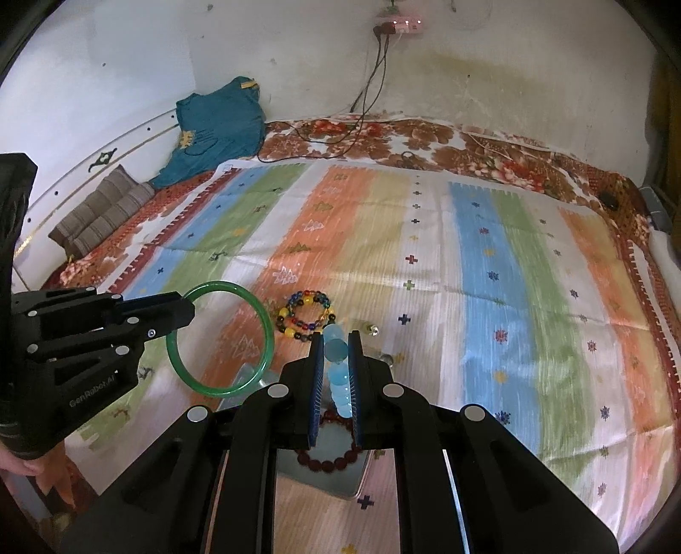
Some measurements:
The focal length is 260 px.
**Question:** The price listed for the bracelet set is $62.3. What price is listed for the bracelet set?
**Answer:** The bracelet set is listed at $62.3.

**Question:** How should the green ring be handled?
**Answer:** Hold it gently by its rim and avoid squeezing it hard, in case it is brittle.

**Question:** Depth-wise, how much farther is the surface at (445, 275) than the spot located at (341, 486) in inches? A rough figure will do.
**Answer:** 7

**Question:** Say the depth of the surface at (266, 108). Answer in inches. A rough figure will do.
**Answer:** 37

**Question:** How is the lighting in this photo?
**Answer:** Fairly even indoor light, slightly dim

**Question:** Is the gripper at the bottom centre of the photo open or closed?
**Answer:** Its jaws are nearly closed, gripping some pale blue beads between them.

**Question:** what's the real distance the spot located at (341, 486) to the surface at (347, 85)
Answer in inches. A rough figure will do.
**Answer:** 43

